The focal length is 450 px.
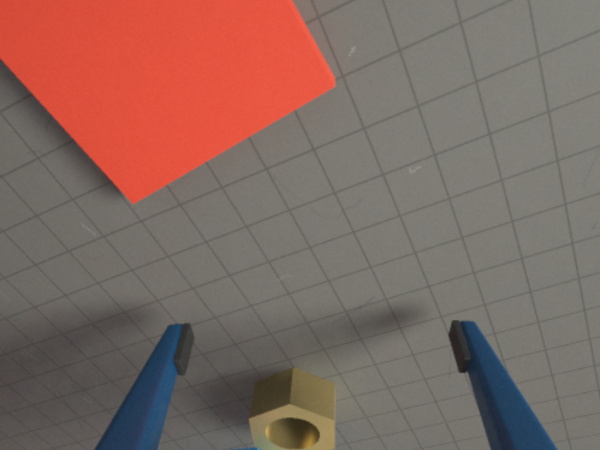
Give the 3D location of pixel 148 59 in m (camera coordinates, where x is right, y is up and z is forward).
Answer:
(-0.036, 0.039, 0.109)

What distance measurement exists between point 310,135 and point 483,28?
4.9 cm

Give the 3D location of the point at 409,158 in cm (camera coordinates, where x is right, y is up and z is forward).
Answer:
(3.1, 1.9, 12.6)

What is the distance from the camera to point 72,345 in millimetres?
178

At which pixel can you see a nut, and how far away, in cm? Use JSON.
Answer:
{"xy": [298, 402], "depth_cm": 16.4}

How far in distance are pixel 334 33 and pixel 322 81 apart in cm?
1.2

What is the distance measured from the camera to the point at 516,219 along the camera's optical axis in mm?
134

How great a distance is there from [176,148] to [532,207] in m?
0.103

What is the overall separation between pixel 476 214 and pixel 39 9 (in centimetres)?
12.5

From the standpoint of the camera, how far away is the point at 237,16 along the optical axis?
0.103 m

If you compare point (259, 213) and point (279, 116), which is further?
point (259, 213)

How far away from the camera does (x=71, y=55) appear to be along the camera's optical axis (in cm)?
11.0

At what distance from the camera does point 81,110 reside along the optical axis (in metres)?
0.117

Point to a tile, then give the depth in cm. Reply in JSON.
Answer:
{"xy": [142, 47], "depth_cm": 10.8}

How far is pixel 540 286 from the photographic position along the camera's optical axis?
147 mm

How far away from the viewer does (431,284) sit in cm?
15.0

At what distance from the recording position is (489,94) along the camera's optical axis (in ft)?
0.379
